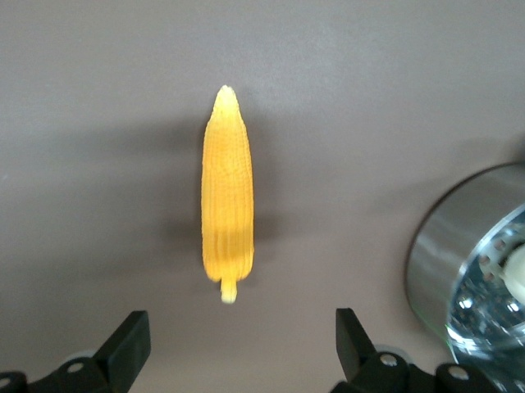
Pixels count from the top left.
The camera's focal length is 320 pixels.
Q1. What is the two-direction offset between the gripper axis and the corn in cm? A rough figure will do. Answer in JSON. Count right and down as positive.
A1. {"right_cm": -2, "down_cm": -5}

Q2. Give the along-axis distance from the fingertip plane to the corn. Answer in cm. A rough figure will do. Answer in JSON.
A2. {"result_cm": 12}

